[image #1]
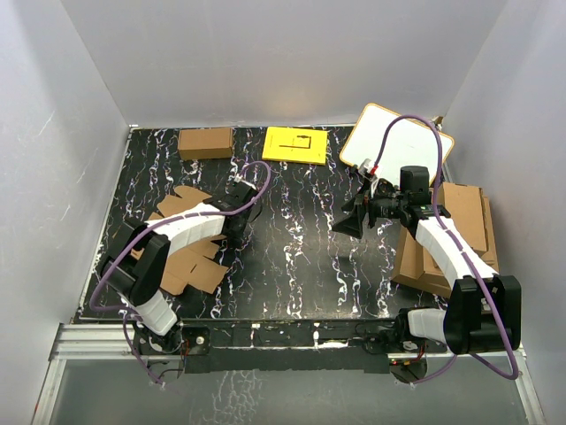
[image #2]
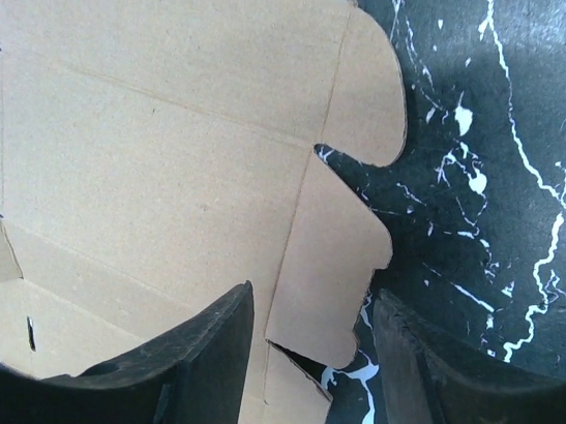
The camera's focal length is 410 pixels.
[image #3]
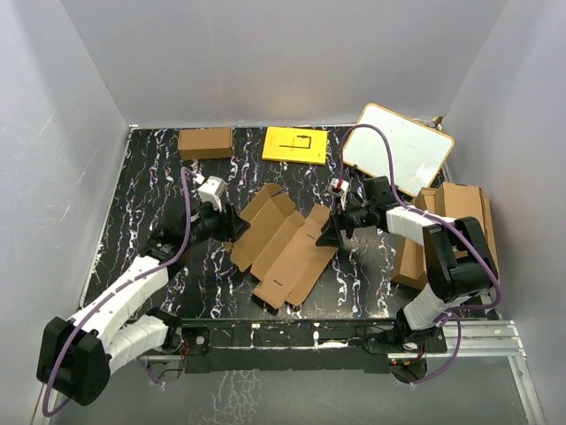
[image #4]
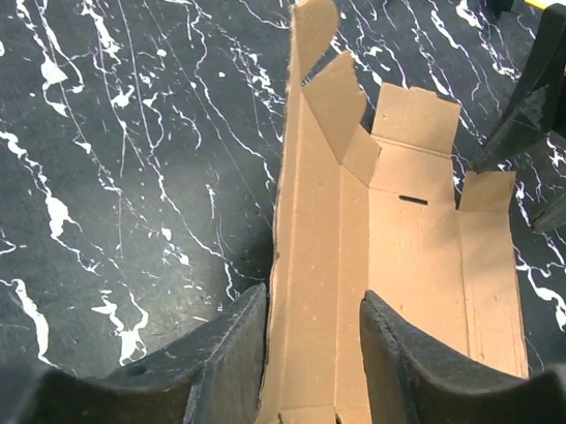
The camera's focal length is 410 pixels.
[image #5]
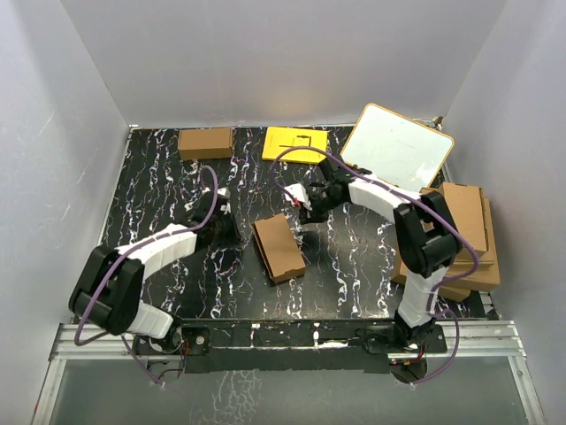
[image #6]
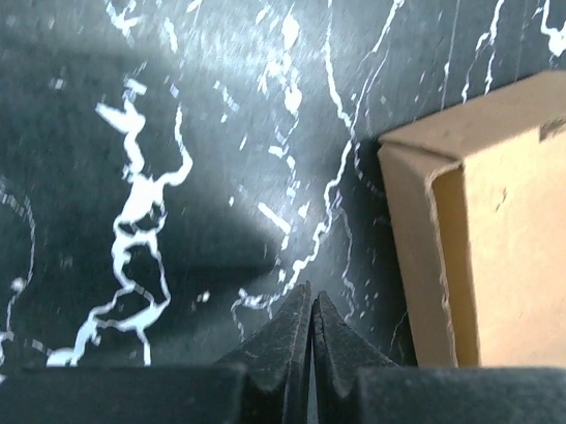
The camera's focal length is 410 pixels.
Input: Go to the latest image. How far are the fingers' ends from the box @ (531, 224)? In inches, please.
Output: 3.2 inches
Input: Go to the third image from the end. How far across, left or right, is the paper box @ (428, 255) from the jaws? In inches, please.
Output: right: 3.8 inches
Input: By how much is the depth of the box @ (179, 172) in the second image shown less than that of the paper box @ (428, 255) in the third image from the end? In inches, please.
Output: 6.6 inches
